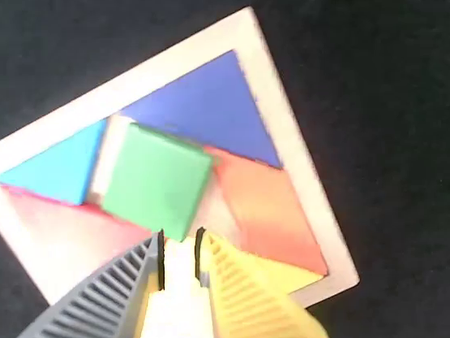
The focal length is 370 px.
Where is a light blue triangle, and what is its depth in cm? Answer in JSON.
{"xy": [53, 168], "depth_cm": 14.5}
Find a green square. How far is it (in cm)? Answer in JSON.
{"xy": [159, 180], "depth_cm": 14.1}
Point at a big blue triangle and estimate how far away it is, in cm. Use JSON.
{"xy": [199, 111], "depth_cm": 14.1}
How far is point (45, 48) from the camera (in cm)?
13.8
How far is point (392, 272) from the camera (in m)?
0.165
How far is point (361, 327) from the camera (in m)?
0.173
